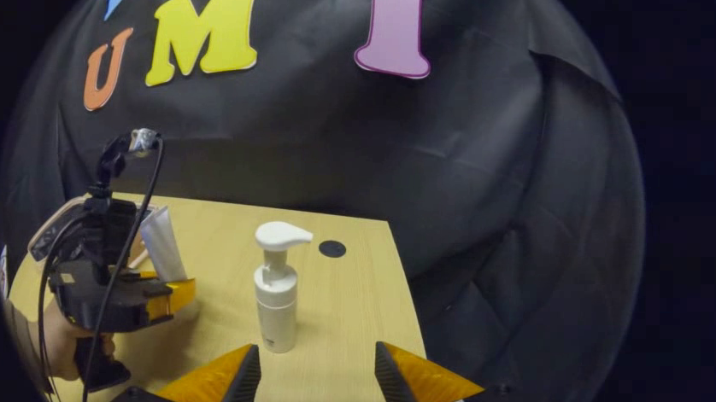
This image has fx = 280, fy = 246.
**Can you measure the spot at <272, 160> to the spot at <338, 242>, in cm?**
29.2

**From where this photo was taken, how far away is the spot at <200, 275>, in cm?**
44.0

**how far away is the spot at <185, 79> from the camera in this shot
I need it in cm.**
57.5

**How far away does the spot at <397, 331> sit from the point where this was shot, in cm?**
40.2

